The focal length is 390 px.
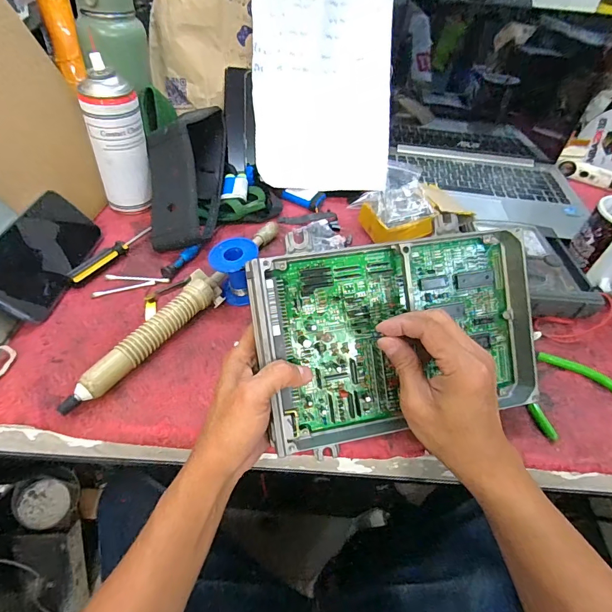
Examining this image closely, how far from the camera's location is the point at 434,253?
35.9cm

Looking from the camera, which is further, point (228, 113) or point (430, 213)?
point (228, 113)

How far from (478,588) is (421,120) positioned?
2.778 feet

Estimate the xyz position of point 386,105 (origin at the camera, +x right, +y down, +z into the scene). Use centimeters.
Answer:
(12.3, -30.8, 59.6)

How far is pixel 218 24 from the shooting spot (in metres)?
0.549

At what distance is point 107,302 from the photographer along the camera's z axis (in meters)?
0.411

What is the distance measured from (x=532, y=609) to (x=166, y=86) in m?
0.766

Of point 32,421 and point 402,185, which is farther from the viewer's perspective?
point 402,185

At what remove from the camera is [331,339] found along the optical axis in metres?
0.342

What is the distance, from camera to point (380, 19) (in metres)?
0.572

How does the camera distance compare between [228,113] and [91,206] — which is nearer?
[91,206]

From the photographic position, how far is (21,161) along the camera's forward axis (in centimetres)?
44.2

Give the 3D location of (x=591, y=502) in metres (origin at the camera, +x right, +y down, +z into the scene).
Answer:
(0.380, 0.262, 0.536)

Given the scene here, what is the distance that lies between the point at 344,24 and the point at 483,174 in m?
0.338

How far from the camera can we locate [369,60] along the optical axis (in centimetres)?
58.4

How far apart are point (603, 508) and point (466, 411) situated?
0.415 m

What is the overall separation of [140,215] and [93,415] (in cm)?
30.5

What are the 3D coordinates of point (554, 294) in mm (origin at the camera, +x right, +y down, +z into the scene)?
(291, -14, 467)

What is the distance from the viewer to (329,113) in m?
0.601

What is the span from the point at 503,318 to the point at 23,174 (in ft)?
1.805

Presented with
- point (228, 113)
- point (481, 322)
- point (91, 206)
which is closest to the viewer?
point (481, 322)

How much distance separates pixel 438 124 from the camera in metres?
0.854

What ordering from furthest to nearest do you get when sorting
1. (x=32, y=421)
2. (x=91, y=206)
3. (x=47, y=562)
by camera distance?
(x=47, y=562)
(x=91, y=206)
(x=32, y=421)
